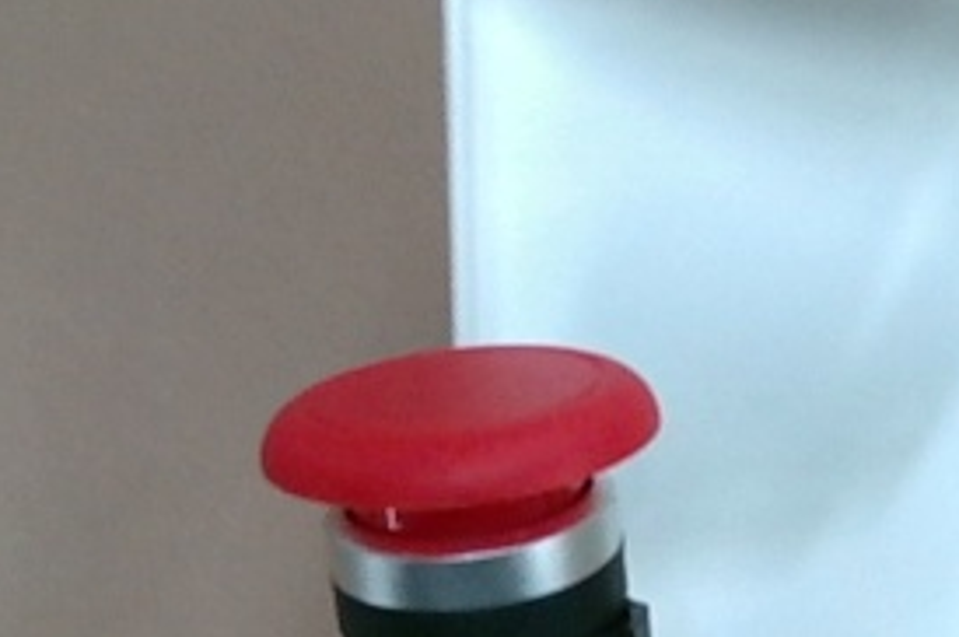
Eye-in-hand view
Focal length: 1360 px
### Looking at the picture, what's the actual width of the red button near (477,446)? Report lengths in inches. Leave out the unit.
1.5

